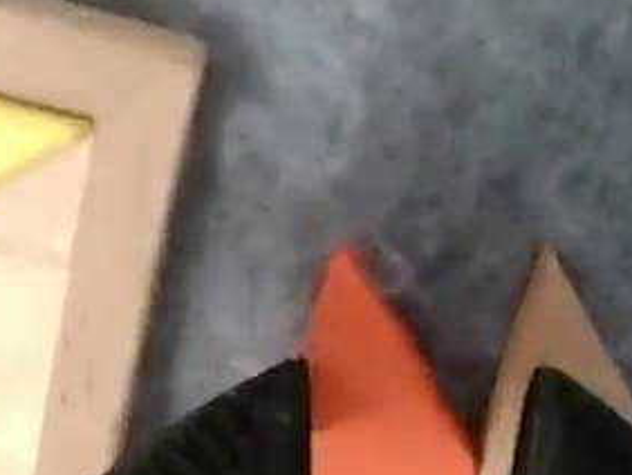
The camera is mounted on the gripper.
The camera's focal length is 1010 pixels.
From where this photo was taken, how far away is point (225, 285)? 12.3 centimetres
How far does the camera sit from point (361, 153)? 11.5 centimetres
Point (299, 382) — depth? 12.2 centimetres
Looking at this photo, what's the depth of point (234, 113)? 11.4 centimetres
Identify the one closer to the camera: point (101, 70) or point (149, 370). point (101, 70)
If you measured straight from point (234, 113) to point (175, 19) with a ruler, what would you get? 1.2 centimetres
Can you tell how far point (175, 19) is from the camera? 11.0 centimetres
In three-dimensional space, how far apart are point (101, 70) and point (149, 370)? 4.1 centimetres
